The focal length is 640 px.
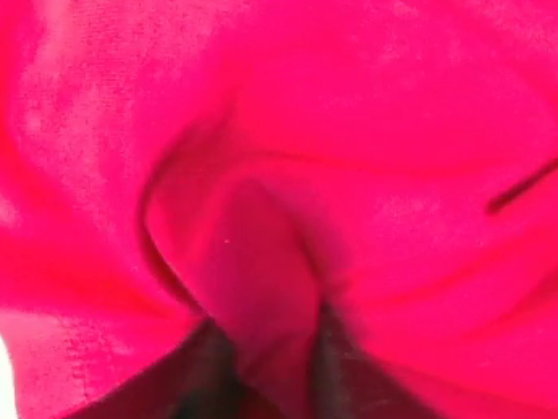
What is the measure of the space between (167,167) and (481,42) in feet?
0.25

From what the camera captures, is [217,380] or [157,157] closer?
[217,380]

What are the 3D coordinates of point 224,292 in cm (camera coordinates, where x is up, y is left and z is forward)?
(-1.8, 1.2, 13.6)

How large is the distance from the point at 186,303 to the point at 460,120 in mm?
74

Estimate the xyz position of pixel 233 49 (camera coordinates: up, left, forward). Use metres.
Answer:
(0.035, 0.010, 0.141)

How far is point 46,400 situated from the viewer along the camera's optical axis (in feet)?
0.49

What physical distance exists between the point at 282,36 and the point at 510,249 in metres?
0.07

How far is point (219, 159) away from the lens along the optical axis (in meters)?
0.14

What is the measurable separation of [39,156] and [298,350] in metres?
0.07

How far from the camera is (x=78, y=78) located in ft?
0.48

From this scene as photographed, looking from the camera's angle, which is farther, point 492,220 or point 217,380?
point 492,220

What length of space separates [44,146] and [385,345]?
9.0 cm

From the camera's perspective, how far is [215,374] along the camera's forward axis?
0.10 metres

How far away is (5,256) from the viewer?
151mm

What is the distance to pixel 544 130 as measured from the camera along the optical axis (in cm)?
14.2

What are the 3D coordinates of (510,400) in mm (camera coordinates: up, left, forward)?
(-45, -55, 145)

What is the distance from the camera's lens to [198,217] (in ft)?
0.47

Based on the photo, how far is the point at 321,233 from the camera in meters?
0.14

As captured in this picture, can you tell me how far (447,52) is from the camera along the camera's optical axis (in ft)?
0.46

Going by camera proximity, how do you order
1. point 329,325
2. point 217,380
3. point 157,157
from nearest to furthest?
point 217,380 < point 329,325 < point 157,157

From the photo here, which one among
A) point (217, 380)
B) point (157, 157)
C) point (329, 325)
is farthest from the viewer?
point (157, 157)

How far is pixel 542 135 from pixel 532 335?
0.154ft

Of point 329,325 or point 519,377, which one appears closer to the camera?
point 329,325
